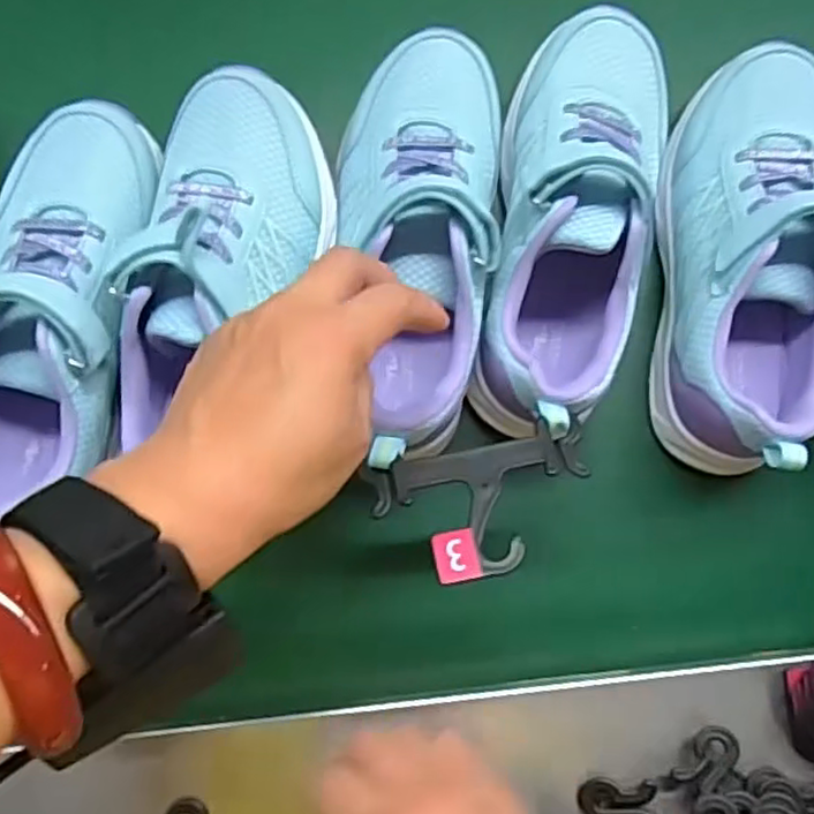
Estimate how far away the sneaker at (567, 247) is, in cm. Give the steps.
Opposite edges: (592, 8), (532, 435)
Actual size across the view ≈ 23.0 cm
Size in pixels = sqrt((592 - 532)^2 + (435 - 8)^2) = 431 px
Focal length ≈ 790 px
Distance from the camera = focal length * actual size / size in pixels = 790 * 23.0 / 431 = 42.2 cm
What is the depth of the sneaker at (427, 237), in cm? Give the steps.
Opposite edges: (418, 31), (418, 458)
Actual size across the view ≈ 22.0 cm
Size in pixels = 458 - 31 = 427 px
Distance from the camera = focal length * actual size / size in pixels = 790 * 22.0 / 427 = 40.7 cm
